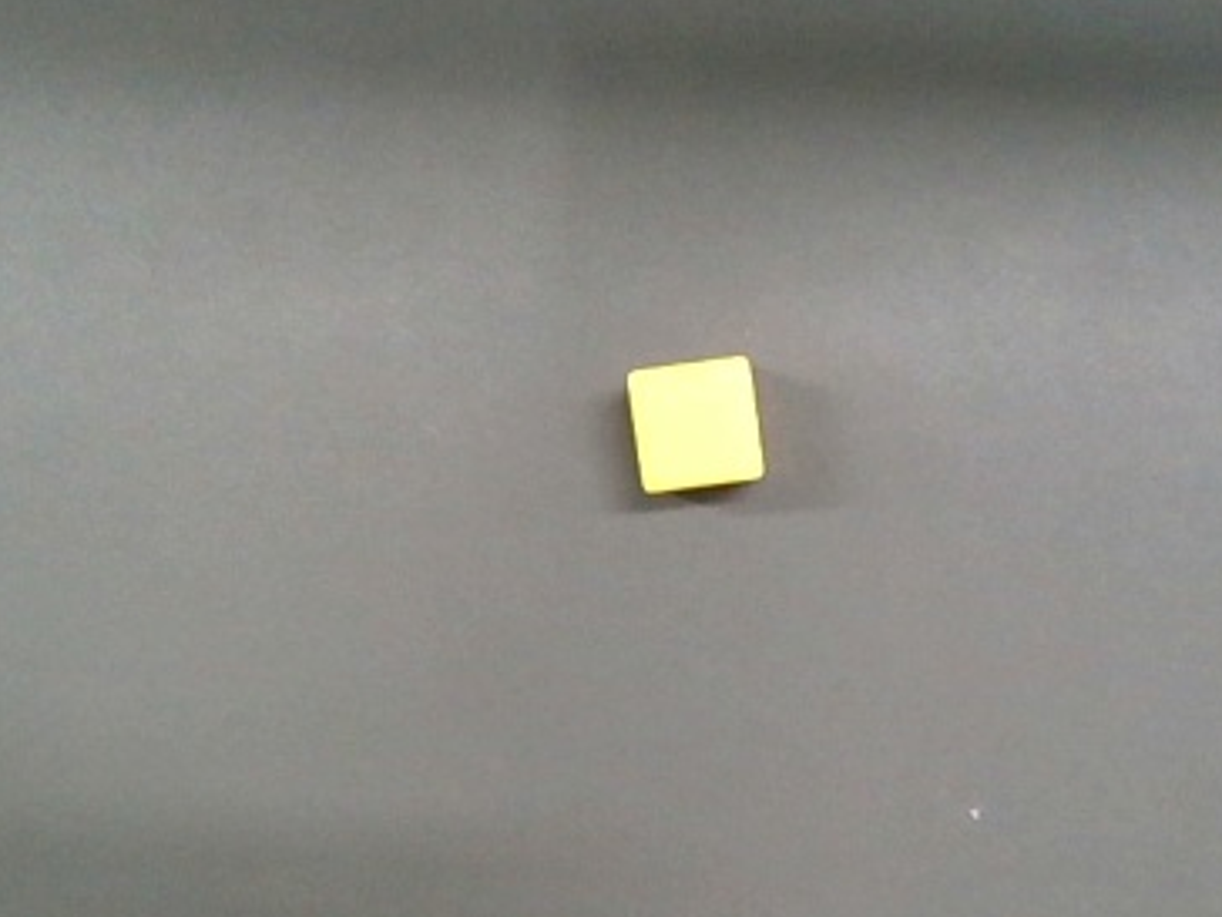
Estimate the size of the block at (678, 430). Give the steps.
Physical span ≈ 5.5 cm
Endpoints: (630, 436), (764, 420)
Apparent span = √((764 − 630)² + (436 − 420)²) = 135 px
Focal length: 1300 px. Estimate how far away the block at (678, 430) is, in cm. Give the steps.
Depth = focal length × physical span ÷ apparent span = 1300 × 5.5 ÷ 135 = 53.0 cm
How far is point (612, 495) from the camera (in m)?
0.583
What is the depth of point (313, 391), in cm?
58.4
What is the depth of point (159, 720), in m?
0.606
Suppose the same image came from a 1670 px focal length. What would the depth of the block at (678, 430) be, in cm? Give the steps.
Depth = focal length × physical span ÷ apparent span = 1670 × 5.5 ÷ 135 = 68.0 cm
